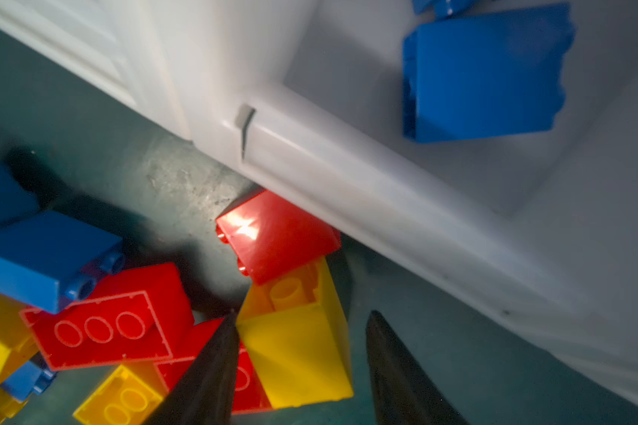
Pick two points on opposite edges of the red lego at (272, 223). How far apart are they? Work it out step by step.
Physical span ≈ 3.2 cm
Endpoints: (255, 193), (297, 268)
Span in pixels = √((297 − 255)² + (268 − 193)²) = 86 px
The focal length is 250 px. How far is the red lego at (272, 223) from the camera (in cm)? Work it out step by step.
Depth = focal length × physical span ÷ span in pixels = 250 × 3.2 ÷ 86 = 9.3 cm
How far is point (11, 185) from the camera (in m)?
0.109
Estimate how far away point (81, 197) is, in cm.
11.9
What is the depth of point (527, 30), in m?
0.069
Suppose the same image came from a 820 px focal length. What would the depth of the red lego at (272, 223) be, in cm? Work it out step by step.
Depth = focal length × physical span ÷ span in pixels = 820 × 3.2 ÷ 86 = 30.5 cm
